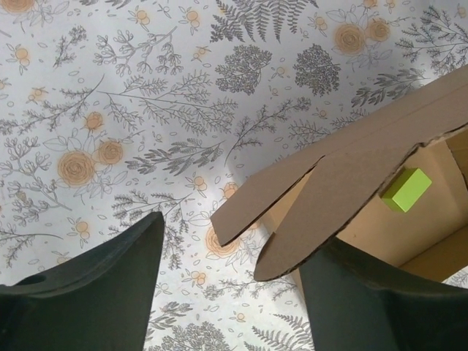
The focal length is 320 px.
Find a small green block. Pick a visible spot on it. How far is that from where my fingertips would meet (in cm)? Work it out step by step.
Where the fingertips would meet: pixel (230, 218), depth ≈ 14.9 cm
Small green block: pixel (410, 184), depth ≈ 36.3 cm
Forward = object depth - fingertip depth = 36.3 - 14.9 = 21.4 cm
Right of the fingertips ≈ 20.6 cm
Down from the fingertips ≈ -1.2 cm
Distance = √(forward² + right² + down²) = √(21.4² + 20.6² + (-1.2)²) = 29.7 cm
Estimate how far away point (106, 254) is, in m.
0.092
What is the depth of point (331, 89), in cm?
38.3
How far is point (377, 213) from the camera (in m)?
0.385
